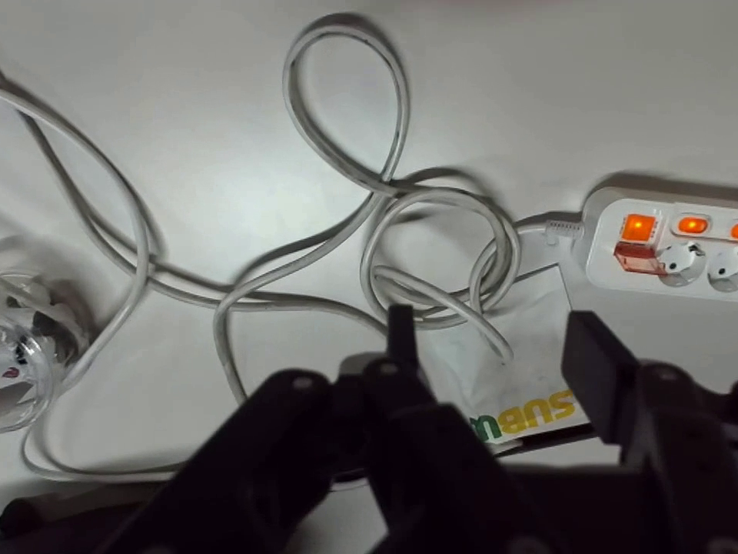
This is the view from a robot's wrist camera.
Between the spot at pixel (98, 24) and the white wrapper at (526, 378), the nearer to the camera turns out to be the spot at pixel (98, 24).
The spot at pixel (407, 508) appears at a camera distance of 102 mm.
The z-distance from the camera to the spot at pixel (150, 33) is 410 mm.
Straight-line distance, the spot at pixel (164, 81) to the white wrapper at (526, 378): 388 mm.
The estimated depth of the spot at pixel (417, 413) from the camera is 101 mm.
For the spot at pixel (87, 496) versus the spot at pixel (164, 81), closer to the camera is the spot at pixel (164, 81).
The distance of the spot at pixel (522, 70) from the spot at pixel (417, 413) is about 376 mm.
